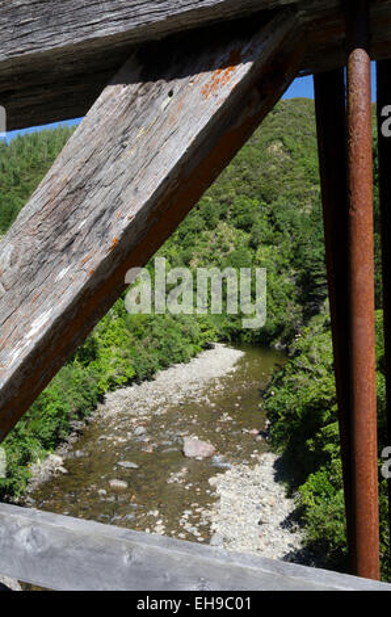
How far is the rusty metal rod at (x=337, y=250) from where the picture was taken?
Close to 68.6 in.
